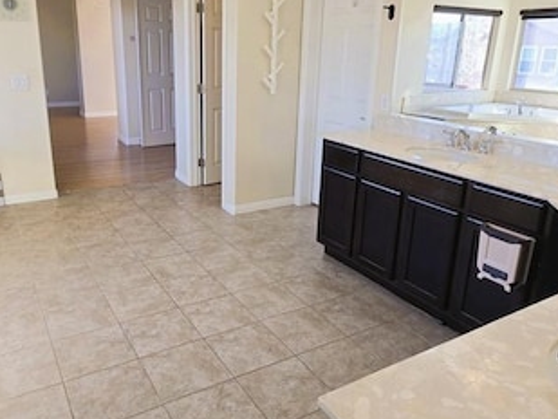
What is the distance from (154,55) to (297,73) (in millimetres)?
2676

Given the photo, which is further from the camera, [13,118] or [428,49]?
[13,118]

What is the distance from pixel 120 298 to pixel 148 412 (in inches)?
38.9

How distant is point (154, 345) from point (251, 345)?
49cm

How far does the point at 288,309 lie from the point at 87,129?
615cm

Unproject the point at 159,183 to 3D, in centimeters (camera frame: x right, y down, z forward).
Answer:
(-128, -28, 508)

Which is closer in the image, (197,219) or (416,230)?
(416,230)

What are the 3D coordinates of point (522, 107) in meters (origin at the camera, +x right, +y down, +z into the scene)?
(1.35, -0.58, 2.77)

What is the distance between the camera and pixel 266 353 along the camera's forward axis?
2.42 m

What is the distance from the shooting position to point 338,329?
8.71 ft

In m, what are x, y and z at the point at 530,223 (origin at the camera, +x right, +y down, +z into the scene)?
(1.08, 0.05, 2.17)

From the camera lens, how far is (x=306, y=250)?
363 cm

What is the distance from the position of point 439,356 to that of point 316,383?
4.27 feet

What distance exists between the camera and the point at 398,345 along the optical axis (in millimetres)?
2539

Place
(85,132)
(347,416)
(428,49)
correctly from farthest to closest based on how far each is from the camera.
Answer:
(85,132)
(428,49)
(347,416)

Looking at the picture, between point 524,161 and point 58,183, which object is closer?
point 524,161

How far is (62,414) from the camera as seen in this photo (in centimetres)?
197

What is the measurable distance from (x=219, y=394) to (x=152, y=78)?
5.02m

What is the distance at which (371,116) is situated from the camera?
3.65m

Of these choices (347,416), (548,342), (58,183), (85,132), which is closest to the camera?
(347,416)

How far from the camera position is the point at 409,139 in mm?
3237

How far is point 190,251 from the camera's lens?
3.52 metres

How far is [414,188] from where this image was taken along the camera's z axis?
2.68 metres
